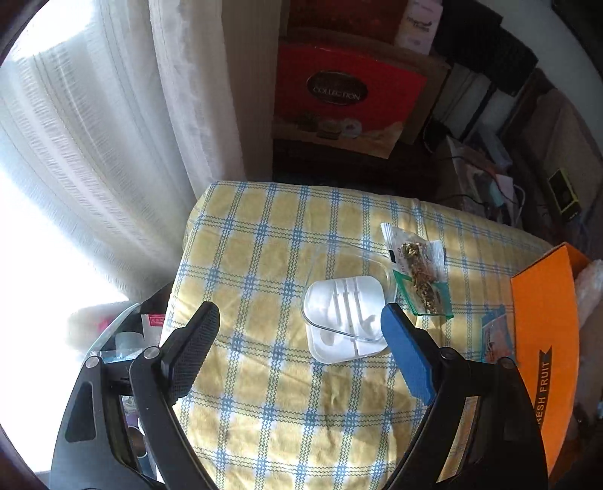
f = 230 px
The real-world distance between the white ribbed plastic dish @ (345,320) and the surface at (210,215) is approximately 141 millimeters.
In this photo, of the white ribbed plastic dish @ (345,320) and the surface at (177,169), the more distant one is the surface at (177,169).
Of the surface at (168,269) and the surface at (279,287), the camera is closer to the surface at (279,287).
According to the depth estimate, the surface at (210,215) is 193 millimeters from the camera.
